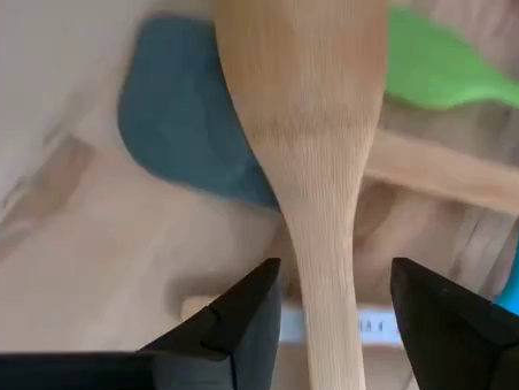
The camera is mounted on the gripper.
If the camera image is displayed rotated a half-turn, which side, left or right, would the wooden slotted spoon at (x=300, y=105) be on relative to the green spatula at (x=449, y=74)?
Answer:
right
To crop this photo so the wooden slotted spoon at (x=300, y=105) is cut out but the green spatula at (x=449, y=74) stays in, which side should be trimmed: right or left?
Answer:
left
